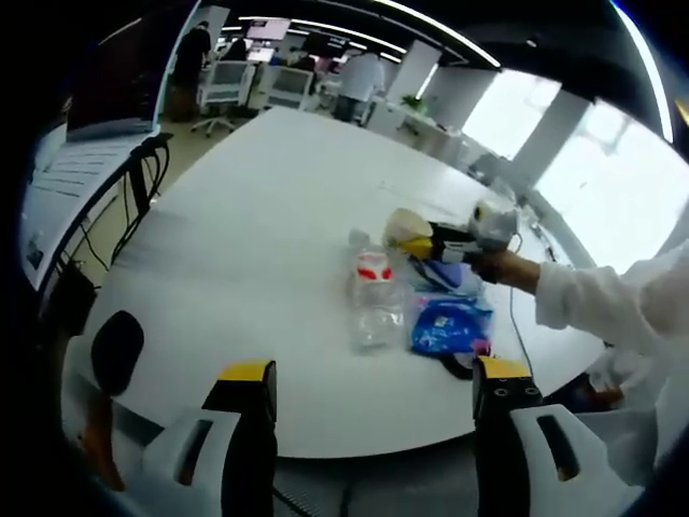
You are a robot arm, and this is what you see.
Q1. Guess how far the red label at pixel (371, 274) is from the lens. Give it in centimetres. No need to be exact.
A1. 29 cm.

Q2. Does the surface at (413, 123) or the cup at pixel (406, 227) sit farther from the camera?
A2. The surface at (413, 123).

Q3. What is the true 3D distance from the red label at pixel (371, 274) to the blue packet at pixel (450, 325) in centimetres? No need to be exact.
A3. 14 cm.

